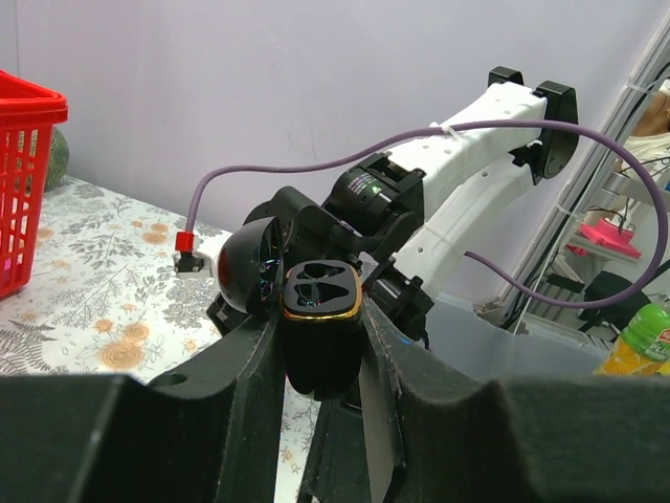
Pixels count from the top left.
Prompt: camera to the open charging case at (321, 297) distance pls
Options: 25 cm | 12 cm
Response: 12 cm

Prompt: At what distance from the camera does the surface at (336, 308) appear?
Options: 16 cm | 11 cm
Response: 11 cm

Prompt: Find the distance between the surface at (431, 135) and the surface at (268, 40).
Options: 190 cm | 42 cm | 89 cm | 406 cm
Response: 42 cm

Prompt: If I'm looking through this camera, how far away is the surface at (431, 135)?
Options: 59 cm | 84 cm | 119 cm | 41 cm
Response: 41 cm

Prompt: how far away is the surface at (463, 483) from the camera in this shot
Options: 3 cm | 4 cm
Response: 4 cm

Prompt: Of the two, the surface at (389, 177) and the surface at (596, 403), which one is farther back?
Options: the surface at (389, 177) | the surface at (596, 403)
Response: the surface at (389, 177)

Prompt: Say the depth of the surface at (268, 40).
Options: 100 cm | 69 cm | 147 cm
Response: 69 cm

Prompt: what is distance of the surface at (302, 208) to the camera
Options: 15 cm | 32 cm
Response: 32 cm

